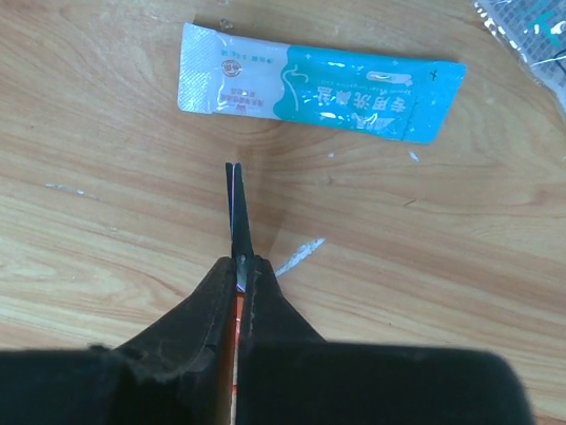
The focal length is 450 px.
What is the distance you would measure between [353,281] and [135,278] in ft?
0.26

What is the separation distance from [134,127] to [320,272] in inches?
3.12

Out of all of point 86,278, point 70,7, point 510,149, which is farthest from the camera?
point 86,278

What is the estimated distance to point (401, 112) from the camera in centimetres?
12.9

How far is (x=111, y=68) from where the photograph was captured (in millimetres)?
125

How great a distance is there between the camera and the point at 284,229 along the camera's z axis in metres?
0.15

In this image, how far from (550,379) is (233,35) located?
0.588 feet

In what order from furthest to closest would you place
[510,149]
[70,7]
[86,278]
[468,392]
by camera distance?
1. [86,278]
2. [510,149]
3. [70,7]
4. [468,392]

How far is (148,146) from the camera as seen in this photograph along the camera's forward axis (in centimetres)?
13.7

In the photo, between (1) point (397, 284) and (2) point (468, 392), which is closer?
(2) point (468, 392)

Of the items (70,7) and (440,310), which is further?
(440,310)

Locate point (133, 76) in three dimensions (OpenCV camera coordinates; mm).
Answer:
(-43, -39, 127)

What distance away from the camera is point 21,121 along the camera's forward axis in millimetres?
133

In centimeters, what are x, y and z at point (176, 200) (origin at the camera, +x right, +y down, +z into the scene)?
(-3.5, -0.4, 14.6)

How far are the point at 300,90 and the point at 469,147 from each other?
0.05m

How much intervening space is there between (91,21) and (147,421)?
0.11 meters

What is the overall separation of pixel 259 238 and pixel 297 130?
40mm

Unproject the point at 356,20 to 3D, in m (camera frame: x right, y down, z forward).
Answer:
(0.019, -0.051, 0.120)

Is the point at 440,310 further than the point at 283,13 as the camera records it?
Yes

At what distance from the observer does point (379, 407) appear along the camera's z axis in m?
0.03

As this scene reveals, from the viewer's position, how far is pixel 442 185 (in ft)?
0.47

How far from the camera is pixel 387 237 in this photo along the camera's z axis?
154 mm

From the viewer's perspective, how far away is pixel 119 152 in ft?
0.45
